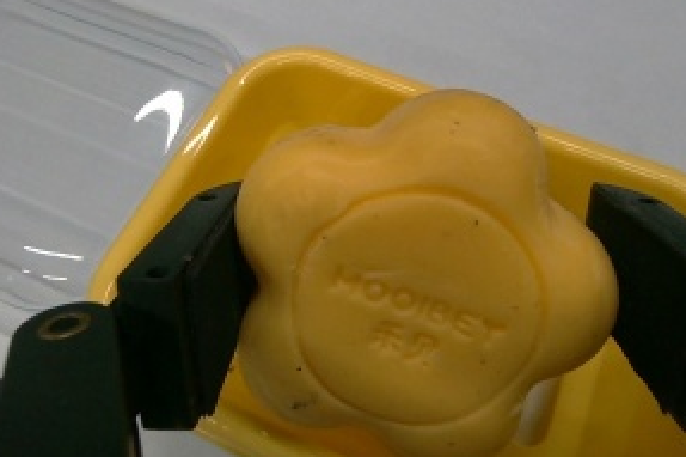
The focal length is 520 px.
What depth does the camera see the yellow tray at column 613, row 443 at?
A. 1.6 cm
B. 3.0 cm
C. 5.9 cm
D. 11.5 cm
D. 11.5 cm
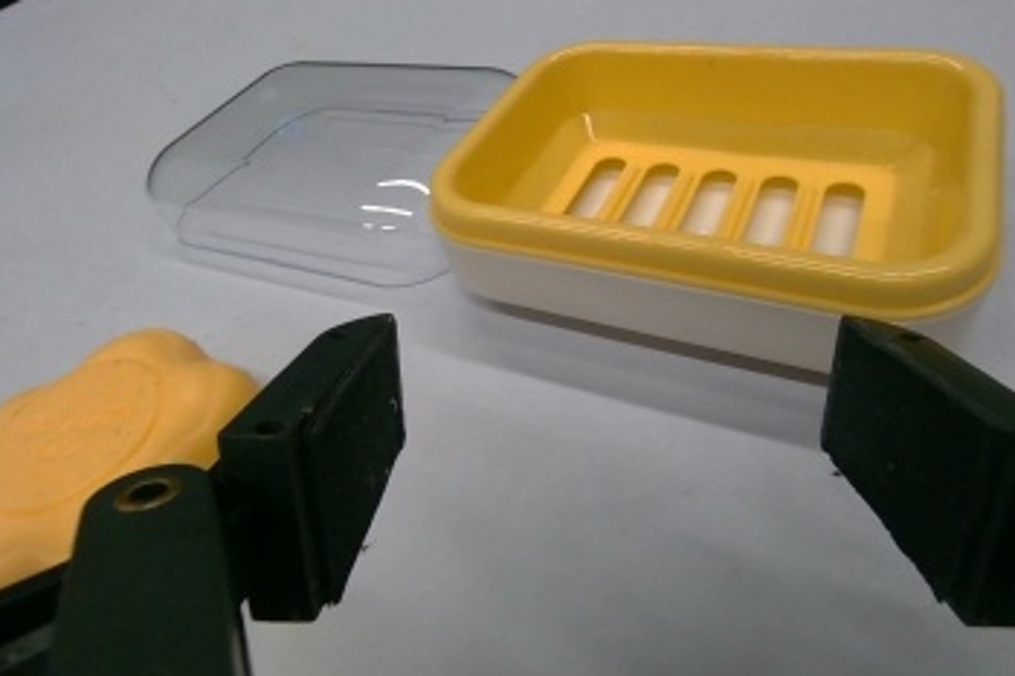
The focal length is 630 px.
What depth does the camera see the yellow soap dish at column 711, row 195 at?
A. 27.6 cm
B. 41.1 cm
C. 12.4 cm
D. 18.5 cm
D. 18.5 cm
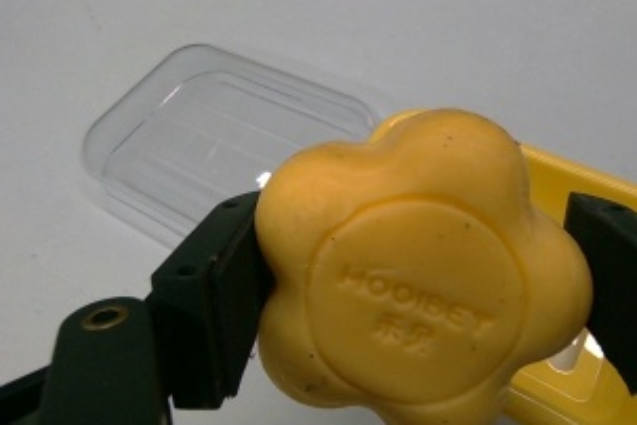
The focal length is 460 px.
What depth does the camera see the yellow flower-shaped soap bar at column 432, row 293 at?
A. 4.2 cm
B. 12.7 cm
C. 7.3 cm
C. 7.3 cm
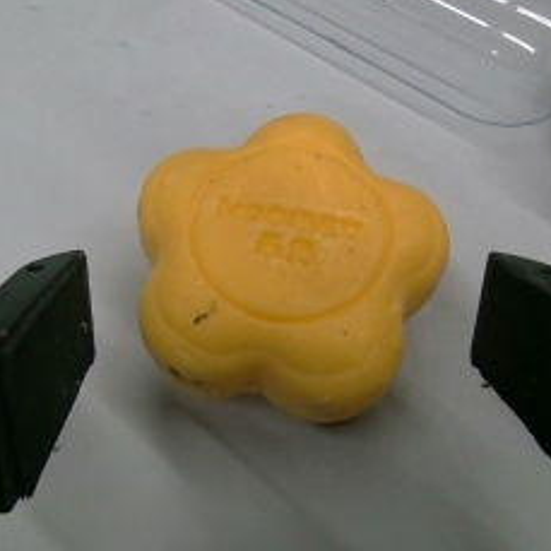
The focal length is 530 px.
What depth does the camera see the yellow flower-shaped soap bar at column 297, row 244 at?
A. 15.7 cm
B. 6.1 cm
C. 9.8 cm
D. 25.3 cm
C. 9.8 cm
